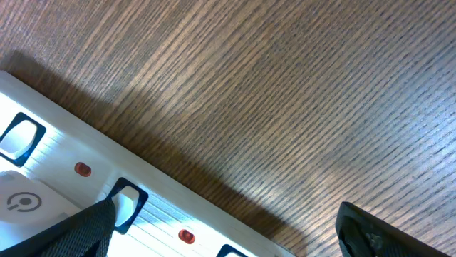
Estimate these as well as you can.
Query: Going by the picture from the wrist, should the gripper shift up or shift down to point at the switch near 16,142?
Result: up
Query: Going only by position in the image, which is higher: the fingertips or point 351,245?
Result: the fingertips
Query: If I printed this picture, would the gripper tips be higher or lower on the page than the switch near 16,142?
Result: lower
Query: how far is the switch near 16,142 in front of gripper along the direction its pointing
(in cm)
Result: 1.8 cm
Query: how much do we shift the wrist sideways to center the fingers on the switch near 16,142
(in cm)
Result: left by 9.3 cm
